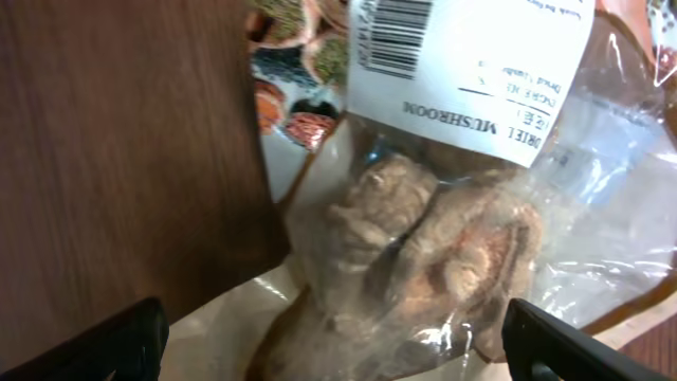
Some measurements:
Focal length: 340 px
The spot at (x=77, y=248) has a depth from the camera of 16.2 cm.
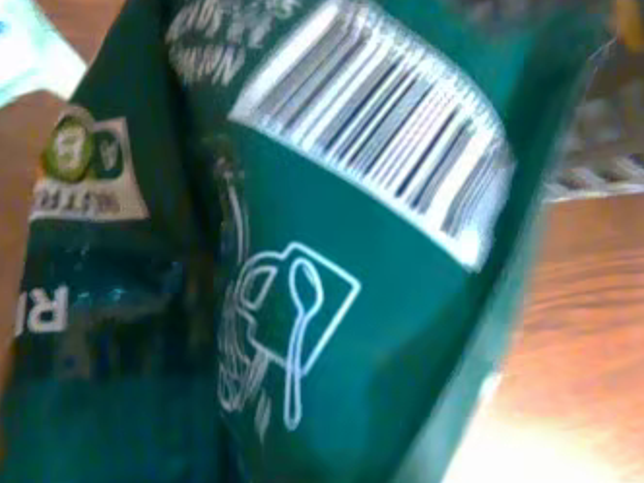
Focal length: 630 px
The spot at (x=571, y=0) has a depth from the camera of 25.0 cm.
